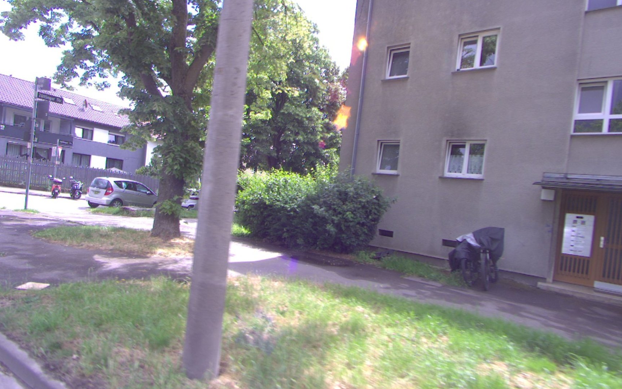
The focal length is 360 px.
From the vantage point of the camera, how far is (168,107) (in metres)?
7.25

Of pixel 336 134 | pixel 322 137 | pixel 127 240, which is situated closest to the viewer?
pixel 127 240

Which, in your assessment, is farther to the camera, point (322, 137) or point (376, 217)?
point (322, 137)

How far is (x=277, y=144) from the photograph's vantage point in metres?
26.1

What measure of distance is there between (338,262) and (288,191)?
2.77m

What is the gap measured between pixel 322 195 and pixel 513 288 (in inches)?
187

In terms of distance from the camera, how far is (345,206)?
28.8 ft

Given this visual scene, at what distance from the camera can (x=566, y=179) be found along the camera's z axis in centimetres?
828

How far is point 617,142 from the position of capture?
790 centimetres

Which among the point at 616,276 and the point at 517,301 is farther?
the point at 616,276

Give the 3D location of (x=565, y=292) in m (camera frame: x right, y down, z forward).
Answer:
(5.59, 2.06, 7.95)

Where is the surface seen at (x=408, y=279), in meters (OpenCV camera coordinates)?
(2.01, 1.70, 7.43)

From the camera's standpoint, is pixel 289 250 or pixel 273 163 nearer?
pixel 289 250

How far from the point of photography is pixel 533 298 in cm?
703

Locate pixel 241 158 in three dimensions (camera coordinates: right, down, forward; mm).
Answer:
(-497, -248, 2529)

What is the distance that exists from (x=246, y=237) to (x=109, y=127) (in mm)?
32586

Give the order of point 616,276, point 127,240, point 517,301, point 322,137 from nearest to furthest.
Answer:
point 517,301, point 127,240, point 616,276, point 322,137

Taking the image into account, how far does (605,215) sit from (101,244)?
10.8 meters

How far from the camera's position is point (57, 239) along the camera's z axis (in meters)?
6.67

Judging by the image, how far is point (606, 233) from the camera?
8250 millimetres

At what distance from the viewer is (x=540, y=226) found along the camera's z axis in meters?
8.49

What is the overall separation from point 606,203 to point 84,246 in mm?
11076

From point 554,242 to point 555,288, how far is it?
1009 mm
